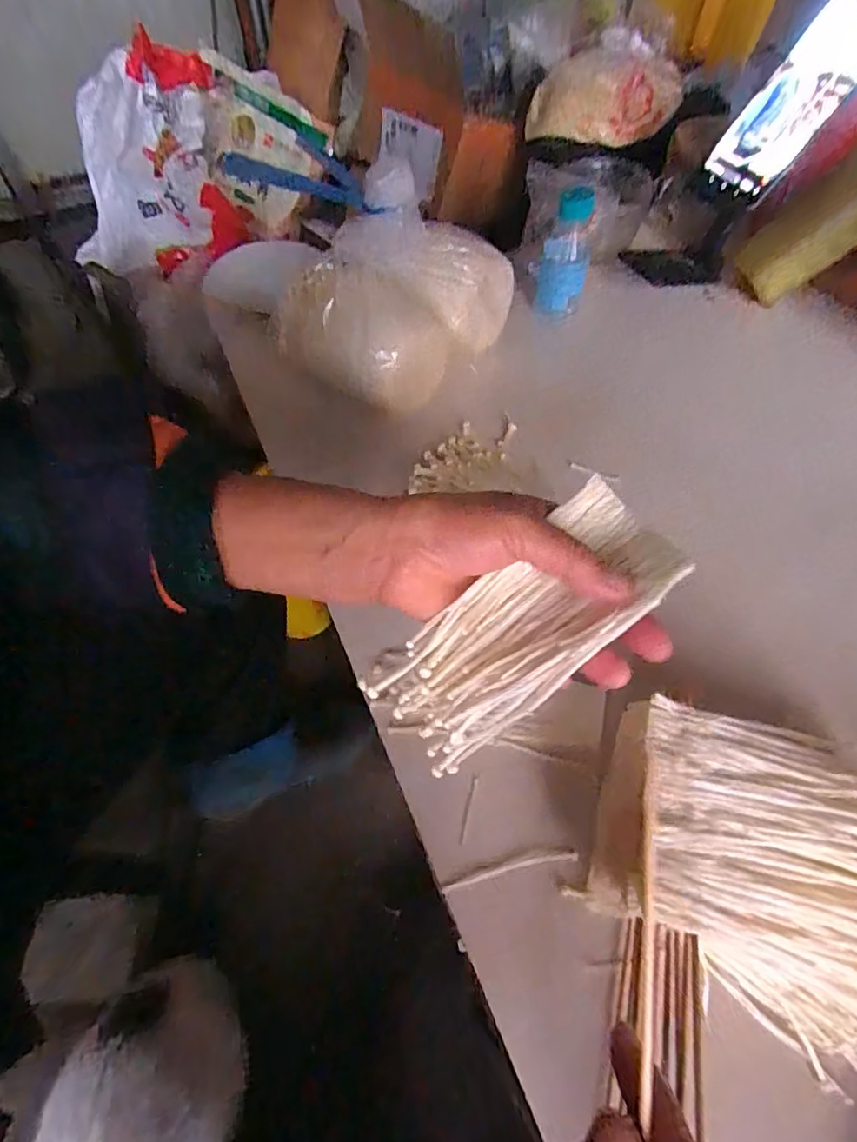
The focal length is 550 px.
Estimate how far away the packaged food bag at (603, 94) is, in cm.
59.8
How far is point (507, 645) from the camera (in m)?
0.241
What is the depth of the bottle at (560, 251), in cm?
51.4
